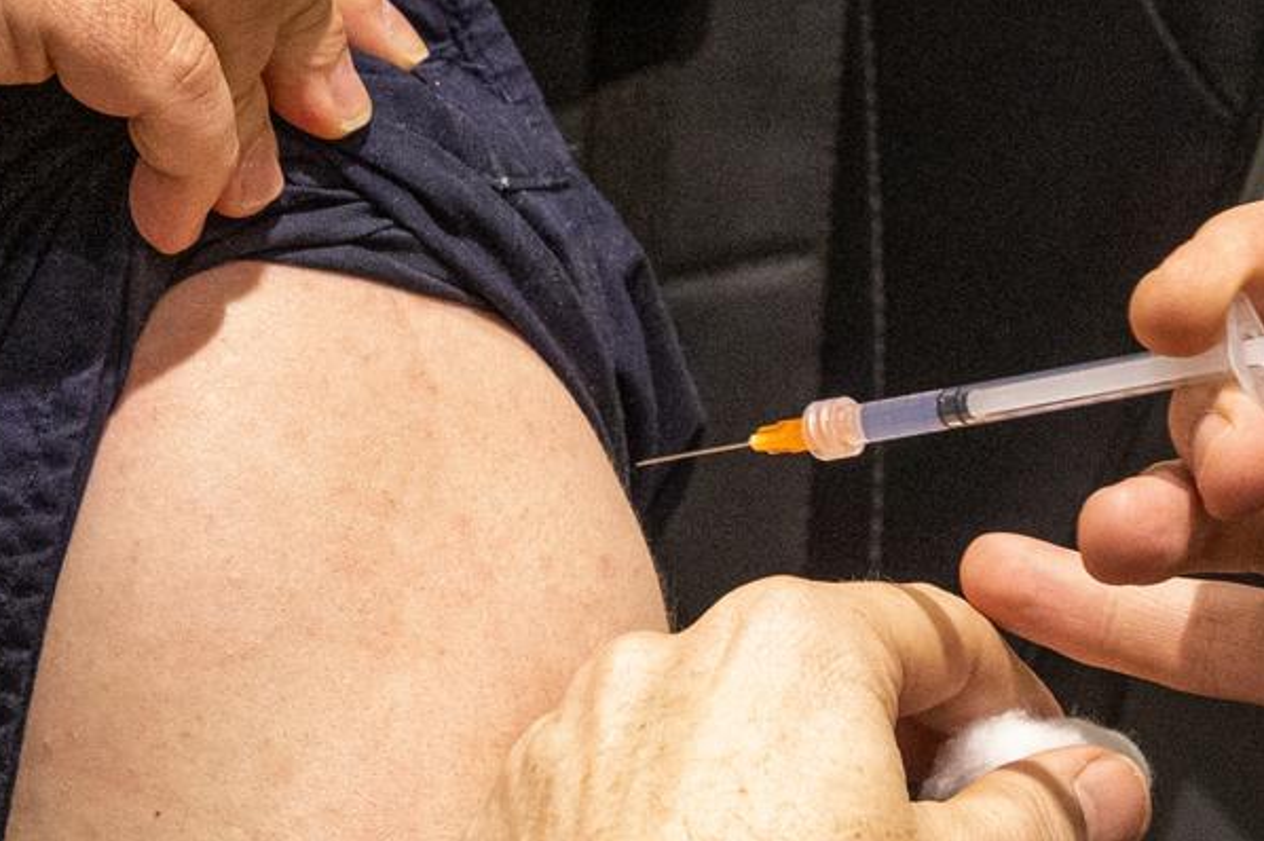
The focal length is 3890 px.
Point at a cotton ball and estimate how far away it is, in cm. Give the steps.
Position in the image: (1019, 746)
Opposite edges: (943, 744), (1146, 778)
Size in pixels = sqrt((1146 - 943)^2 + (778 - 744)^2) = 206 px
Actual size ≈ 3.5 cm
Depth = focal length * actual size / size in pixels = 3890 * 3.5 / 206 = 66.1 cm
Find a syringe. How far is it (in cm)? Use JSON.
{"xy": [1055, 389], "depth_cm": 65.2}
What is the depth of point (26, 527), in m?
0.624
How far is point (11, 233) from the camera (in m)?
0.639
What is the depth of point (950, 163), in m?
0.790
